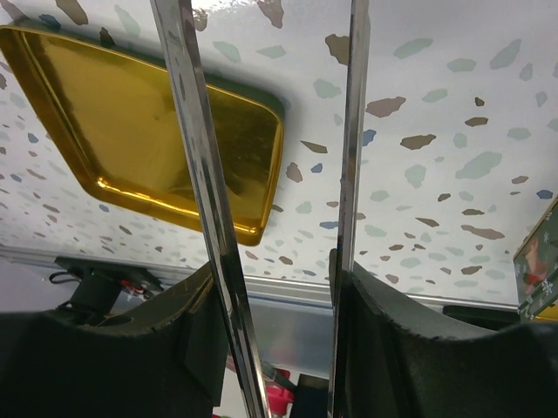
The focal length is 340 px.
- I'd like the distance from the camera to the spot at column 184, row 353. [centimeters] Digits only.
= 7.1
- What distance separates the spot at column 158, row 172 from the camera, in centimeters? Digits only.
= 29.2
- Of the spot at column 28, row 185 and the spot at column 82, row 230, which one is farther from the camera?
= spot at column 82, row 230
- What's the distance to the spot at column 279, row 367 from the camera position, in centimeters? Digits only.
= 90.9
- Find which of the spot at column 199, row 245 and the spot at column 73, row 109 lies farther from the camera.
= spot at column 199, row 245
